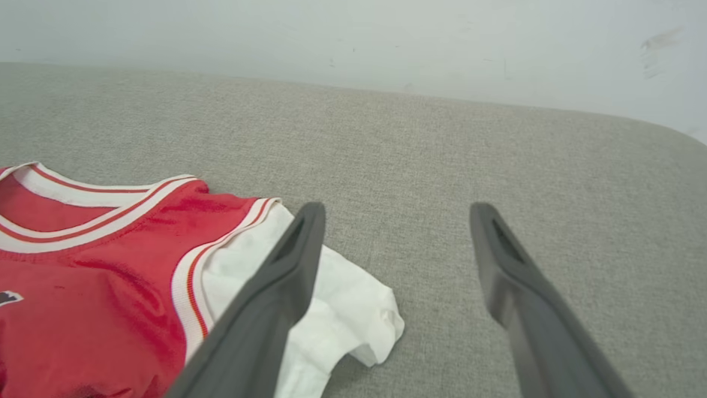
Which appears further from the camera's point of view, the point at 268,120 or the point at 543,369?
the point at 268,120

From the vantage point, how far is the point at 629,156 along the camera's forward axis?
1.026 feet

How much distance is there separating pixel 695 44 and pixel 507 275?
61.9cm

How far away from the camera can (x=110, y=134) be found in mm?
361

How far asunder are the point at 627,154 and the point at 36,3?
93.4cm

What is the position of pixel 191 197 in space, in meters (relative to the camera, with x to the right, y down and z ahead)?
(-0.112, -0.002, 0.268)

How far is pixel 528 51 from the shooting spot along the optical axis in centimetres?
51.4

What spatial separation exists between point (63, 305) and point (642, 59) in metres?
0.676

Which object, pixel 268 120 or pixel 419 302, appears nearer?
pixel 419 302

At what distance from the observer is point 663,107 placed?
513mm

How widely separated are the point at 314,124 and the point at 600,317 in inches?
11.08

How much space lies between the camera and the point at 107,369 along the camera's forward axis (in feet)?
0.554

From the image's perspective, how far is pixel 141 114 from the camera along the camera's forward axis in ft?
1.263

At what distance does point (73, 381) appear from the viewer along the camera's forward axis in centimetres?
16.2

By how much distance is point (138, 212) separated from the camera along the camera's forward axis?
0.268 m

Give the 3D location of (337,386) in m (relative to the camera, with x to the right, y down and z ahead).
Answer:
(-0.008, 0.097, 0.193)

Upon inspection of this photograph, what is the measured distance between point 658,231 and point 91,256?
1.290ft

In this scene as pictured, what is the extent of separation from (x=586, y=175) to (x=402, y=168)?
159 mm

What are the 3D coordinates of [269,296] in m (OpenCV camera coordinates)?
(-0.017, 0.020, 0.079)

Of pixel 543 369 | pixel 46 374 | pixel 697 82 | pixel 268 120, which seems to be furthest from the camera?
pixel 697 82

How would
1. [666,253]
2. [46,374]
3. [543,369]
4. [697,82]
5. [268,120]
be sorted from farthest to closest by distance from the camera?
1. [697,82]
2. [268,120]
3. [666,253]
4. [46,374]
5. [543,369]

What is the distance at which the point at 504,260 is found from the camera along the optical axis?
83 millimetres

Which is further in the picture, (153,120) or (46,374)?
(153,120)
